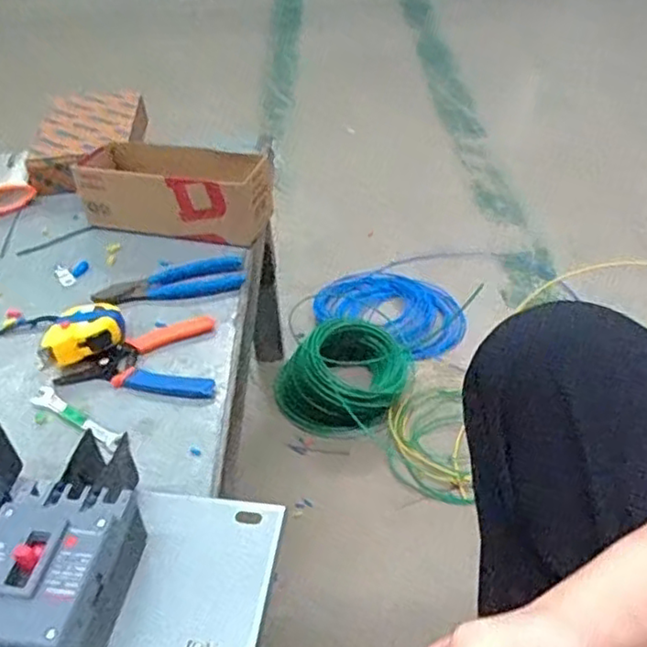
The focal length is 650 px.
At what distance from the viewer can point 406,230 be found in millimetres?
1712

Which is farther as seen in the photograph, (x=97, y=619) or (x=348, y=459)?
(x=348, y=459)

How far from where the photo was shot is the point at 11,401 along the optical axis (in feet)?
1.970

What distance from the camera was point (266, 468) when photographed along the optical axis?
104.1 cm

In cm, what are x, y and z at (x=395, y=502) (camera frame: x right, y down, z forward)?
(11.0, 27.5, 99.8)

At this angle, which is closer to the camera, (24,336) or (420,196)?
(24,336)

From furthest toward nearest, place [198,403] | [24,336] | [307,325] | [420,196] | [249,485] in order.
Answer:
[420,196] > [307,325] > [249,485] > [24,336] > [198,403]

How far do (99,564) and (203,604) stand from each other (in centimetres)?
7.6

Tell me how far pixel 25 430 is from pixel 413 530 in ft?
1.991

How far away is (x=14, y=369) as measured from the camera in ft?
2.084

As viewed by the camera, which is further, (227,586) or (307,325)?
(307,325)

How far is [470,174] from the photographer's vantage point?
1.850 metres

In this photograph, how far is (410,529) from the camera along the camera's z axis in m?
0.977

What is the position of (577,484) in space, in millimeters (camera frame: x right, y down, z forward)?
(178, 113, 456)

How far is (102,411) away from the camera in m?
0.574

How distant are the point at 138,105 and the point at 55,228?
0.976ft

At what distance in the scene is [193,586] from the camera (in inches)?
17.08

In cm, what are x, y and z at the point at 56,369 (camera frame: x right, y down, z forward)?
(-25.4, 4.4, 61.9)

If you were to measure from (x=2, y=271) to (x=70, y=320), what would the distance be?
195 mm

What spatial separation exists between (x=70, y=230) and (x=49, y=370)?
0.900 feet

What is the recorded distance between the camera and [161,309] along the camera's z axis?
0.692 meters

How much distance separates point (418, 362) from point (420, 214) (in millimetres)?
615

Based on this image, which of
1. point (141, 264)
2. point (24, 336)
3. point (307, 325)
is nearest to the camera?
point (24, 336)
